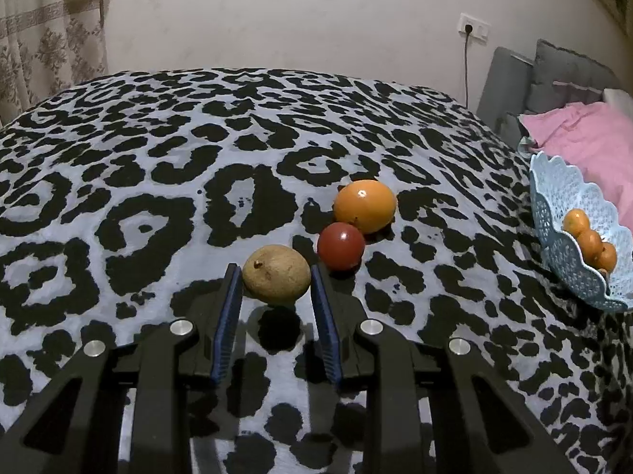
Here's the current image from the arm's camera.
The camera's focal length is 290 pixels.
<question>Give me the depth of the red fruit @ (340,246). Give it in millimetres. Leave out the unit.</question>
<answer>167</answer>
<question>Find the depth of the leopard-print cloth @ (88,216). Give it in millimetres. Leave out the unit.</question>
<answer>182</answer>
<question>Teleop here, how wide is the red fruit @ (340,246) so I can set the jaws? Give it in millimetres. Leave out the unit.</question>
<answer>29</answer>
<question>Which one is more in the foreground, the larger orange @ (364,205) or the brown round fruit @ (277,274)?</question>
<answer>brown round fruit</answer>
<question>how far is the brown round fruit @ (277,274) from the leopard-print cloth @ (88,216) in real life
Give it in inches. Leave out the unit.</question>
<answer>6.0</answer>
